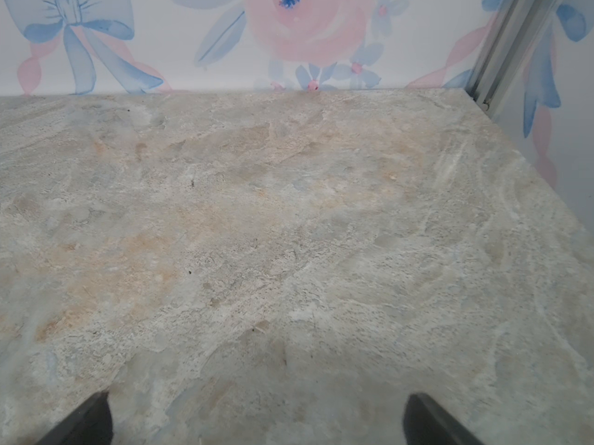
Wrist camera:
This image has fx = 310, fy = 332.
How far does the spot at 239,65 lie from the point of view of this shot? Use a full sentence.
Measured from the camera, the spot at 239,65 is 40.4 cm away.
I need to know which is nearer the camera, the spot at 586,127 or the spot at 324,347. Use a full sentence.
Between the spot at 586,127 and the spot at 324,347, the lens is nearest to the spot at 324,347.
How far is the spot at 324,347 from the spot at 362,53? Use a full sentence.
The estimated distance from the spot at 362,53 to the spot at 324,347 is 35.9 cm.
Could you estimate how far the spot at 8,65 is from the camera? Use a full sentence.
The range from the camera to the spot at 8,65 is 36.4 cm.
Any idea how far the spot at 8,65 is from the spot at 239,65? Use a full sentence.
Going straight from the spot at 8,65 to the spot at 239,65 covers 29.7 cm.
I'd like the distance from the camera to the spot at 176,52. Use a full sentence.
The spot at 176,52 appears at a camera distance of 38.4 cm.
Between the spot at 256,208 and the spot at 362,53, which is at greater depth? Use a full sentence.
Between the spot at 256,208 and the spot at 362,53, the more distant from the lens is the spot at 362,53.
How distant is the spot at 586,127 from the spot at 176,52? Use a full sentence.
Measured in 3D, the distance from the spot at 176,52 to the spot at 586,127 is 44.3 cm.
